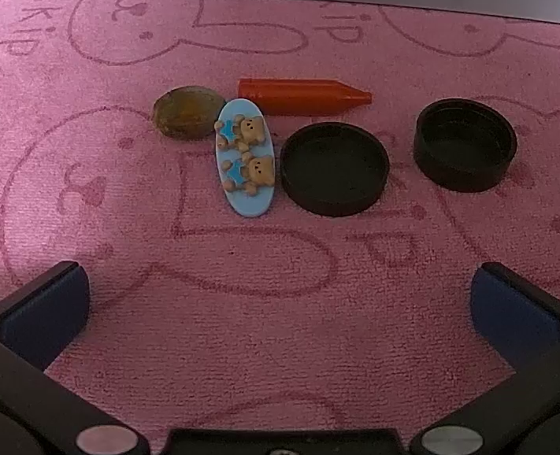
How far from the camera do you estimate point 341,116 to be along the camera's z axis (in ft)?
0.666

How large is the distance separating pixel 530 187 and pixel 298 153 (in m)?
0.078

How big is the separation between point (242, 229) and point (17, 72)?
0.409ft

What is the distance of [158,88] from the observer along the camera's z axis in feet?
0.700

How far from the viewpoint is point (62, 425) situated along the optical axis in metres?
0.067

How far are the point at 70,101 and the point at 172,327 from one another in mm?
104

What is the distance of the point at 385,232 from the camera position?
17.3cm

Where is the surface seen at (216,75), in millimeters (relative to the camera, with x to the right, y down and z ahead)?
(-24, -58, 218)

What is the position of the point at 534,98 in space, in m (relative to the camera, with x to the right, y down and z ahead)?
(0.099, -0.047, 0.210)

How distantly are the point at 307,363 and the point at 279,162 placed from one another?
6.4 centimetres

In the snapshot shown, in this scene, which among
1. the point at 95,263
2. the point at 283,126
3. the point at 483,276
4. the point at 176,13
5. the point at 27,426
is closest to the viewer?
the point at 27,426

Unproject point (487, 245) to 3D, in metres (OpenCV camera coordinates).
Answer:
(0.062, 0.007, 0.170)

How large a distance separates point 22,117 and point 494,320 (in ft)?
0.571

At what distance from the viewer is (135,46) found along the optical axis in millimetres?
229

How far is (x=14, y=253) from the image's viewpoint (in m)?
0.167

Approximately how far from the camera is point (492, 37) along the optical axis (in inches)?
9.24

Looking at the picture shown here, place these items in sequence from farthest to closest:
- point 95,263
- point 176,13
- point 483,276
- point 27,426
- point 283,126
point 176,13 > point 283,126 > point 95,263 > point 483,276 > point 27,426

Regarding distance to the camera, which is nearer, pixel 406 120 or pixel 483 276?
pixel 483 276

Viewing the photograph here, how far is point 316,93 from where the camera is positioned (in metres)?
0.199

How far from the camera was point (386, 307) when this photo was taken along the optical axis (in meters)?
0.158

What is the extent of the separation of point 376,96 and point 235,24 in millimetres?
72

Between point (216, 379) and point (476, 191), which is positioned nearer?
point (216, 379)

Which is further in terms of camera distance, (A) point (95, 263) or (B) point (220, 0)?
(B) point (220, 0)
